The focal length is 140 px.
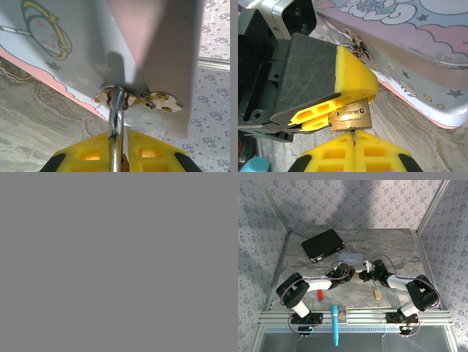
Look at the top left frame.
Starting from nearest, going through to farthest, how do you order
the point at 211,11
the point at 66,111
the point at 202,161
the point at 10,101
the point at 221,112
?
1. the point at 10,101
2. the point at 66,111
3. the point at 211,11
4. the point at 202,161
5. the point at 221,112

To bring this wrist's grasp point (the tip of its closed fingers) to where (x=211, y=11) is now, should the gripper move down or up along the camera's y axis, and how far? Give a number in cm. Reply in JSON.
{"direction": "up", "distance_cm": 29.1}

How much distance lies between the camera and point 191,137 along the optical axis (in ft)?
1.96

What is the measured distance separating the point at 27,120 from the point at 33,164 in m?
0.04

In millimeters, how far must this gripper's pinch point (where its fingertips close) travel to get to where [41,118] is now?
70

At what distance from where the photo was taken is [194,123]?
2.019 feet

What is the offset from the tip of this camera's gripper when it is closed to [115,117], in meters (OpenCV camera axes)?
(-0.002, -0.022, -0.035)

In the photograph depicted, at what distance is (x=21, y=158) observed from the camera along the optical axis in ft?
0.37

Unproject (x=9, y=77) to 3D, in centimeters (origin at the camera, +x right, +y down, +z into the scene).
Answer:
(-7.1, -0.6, 9.2)

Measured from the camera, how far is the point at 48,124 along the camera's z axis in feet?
0.41

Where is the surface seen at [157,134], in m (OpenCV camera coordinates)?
(0.138, 0.167, 0.480)

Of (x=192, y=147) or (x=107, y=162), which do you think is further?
(x=192, y=147)

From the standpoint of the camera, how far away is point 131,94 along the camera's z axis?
0.06m

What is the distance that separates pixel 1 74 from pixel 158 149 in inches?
4.04

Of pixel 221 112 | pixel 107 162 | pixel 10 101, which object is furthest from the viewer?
pixel 221 112

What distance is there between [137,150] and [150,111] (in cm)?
2.3

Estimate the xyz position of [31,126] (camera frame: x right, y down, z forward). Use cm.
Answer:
(-6.9, 3.2, 11.2)

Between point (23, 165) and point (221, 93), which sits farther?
point (221, 93)

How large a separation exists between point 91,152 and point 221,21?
24.73 inches

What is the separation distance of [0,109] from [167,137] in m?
0.66

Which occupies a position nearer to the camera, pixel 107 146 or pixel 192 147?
pixel 107 146

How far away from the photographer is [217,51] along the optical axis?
62.3 cm

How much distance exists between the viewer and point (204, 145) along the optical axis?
567mm

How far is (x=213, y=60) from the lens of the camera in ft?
2.20

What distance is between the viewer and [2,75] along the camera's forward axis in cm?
8.9

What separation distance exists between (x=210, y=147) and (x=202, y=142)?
3.0 cm

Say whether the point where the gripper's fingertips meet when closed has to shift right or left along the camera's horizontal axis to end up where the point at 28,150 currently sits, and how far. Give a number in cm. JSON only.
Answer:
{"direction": "left", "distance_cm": 7.5}
